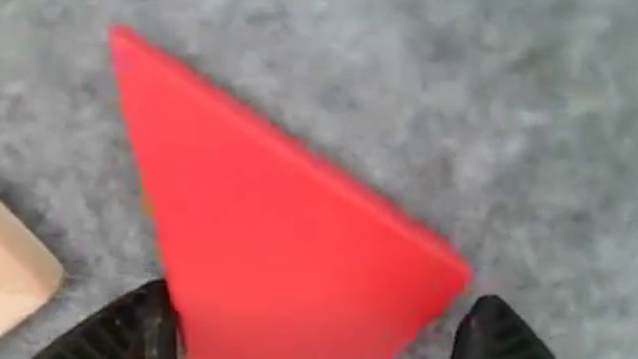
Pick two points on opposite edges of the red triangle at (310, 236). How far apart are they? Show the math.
Actual size: about 3.8 cm
Edges: (166, 273), (402, 213)
Size in pixels = sqrt((402 - 166)^2 + (273 - 213)^2) = 244 px
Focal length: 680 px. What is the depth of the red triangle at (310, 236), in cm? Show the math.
Depth = focal length * actual size / size in pixels = 680 * 3.8 / 244 = 10.6 cm
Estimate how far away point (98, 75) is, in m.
0.10
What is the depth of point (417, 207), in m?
0.12
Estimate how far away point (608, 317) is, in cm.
12.7
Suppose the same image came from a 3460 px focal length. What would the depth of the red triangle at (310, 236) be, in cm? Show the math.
Depth = focal length * actual size / size in pixels = 3460 * 3.8 / 244 = 53.9 cm
